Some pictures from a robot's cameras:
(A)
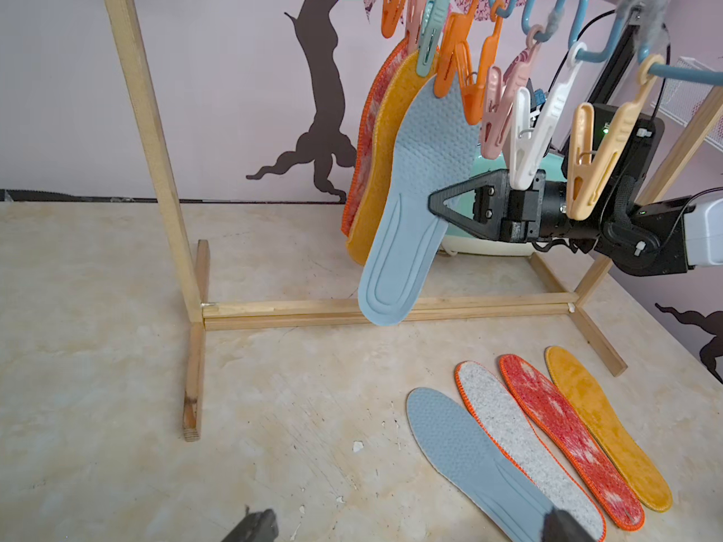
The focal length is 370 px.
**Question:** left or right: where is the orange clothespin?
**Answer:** right

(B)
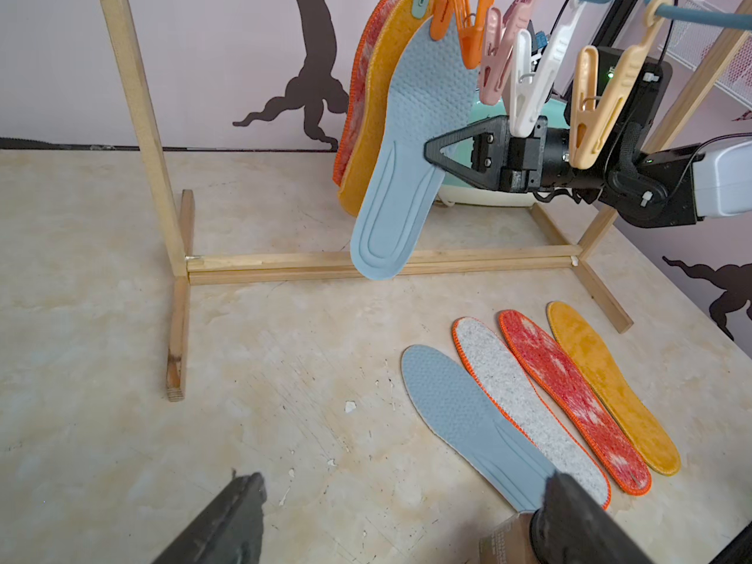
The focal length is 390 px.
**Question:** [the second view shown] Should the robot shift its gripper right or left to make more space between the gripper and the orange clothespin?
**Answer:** left

